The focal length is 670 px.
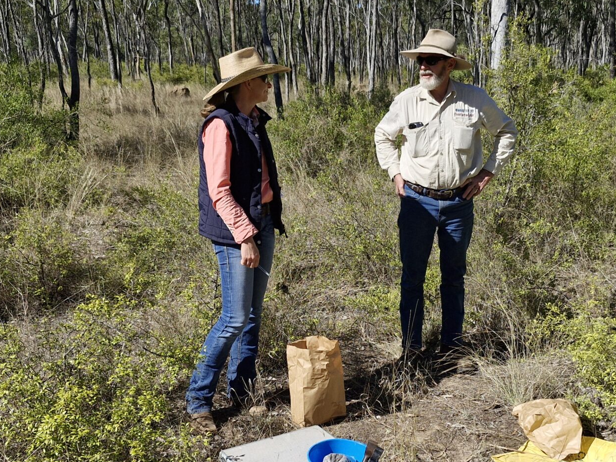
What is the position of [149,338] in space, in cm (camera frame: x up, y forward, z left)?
(-66, 414, 95)

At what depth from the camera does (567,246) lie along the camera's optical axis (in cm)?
493

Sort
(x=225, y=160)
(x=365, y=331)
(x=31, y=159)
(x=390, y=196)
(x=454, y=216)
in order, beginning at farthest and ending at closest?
(x=31, y=159) > (x=390, y=196) > (x=365, y=331) > (x=454, y=216) > (x=225, y=160)

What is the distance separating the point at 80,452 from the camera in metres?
2.81

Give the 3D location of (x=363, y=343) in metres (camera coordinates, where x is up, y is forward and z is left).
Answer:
(-0.73, 4.30, -0.37)

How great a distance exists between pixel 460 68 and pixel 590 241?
1876 millimetres

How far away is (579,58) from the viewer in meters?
26.3

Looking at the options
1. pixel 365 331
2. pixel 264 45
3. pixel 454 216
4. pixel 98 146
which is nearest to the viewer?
pixel 454 216

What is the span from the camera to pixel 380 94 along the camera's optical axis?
13.6m

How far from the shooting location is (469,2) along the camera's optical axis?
1179 inches

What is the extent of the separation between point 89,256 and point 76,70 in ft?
20.1

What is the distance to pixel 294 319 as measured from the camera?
4.34 m

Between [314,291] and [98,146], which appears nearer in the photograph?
[314,291]

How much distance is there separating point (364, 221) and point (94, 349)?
2.77m

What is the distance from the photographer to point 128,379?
337cm

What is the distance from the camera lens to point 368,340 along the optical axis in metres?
4.31

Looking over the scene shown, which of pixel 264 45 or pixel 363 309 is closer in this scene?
pixel 363 309

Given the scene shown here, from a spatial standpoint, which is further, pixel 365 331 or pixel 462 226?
pixel 365 331

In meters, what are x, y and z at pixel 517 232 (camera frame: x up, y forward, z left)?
(-0.01, 4.79, -1.55)

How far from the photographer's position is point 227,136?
9.81 feet

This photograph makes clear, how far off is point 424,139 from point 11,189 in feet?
14.7

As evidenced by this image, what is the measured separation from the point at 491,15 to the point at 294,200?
8.53 ft

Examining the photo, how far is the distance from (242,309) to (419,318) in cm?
125
